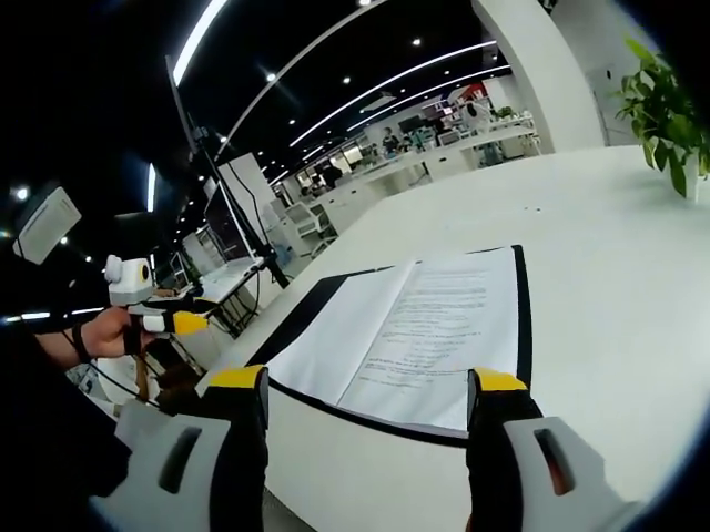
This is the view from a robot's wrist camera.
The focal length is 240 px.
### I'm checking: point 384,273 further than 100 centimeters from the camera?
no

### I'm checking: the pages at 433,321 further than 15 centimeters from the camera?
yes

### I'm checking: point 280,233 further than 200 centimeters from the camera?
yes

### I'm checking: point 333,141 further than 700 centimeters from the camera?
no

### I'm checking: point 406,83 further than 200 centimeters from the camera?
yes

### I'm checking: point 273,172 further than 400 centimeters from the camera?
yes

